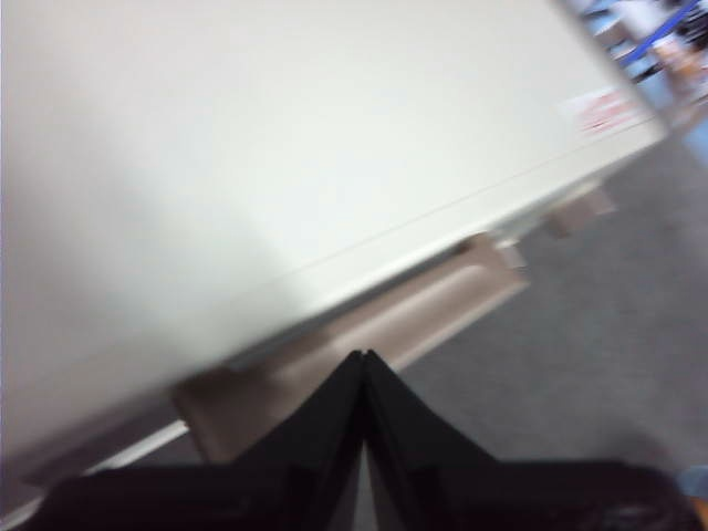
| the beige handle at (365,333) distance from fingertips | 0.048m |
